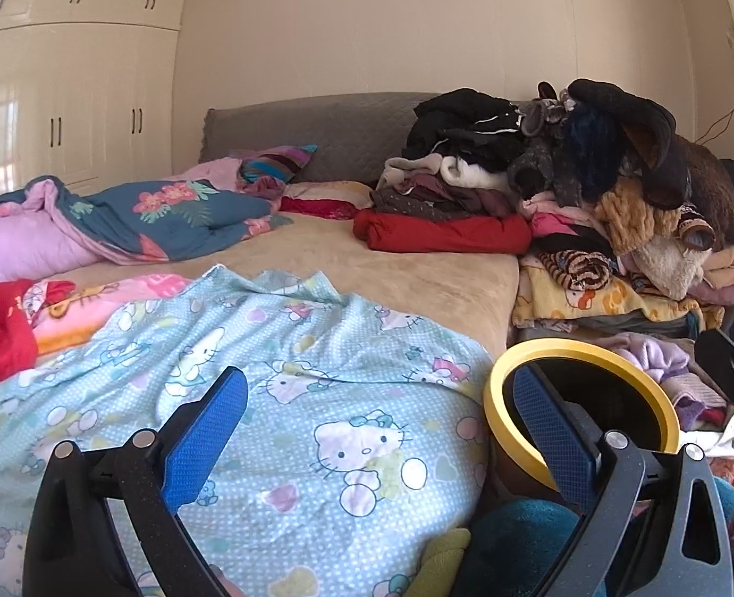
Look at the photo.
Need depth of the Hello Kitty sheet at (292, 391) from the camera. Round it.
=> 38 centimeters.
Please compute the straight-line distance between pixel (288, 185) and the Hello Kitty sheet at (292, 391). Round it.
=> 147 centimeters.
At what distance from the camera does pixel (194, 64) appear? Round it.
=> 203 centimeters.
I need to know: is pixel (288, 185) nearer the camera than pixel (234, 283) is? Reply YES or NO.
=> NO.
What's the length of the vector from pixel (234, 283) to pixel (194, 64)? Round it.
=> 277 centimeters.
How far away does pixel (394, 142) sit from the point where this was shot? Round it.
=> 149 centimeters.
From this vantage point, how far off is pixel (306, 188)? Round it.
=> 156 centimeters.
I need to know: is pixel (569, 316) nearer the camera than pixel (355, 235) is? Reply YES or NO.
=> YES.
